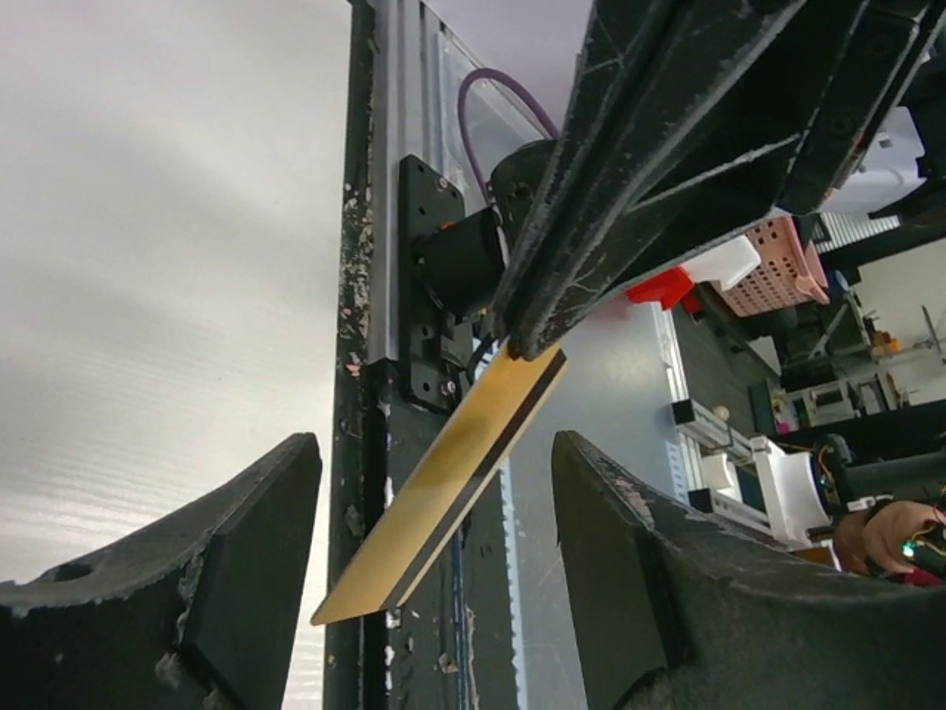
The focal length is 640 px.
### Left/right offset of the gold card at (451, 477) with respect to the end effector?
Something like 0.4cm to the right.

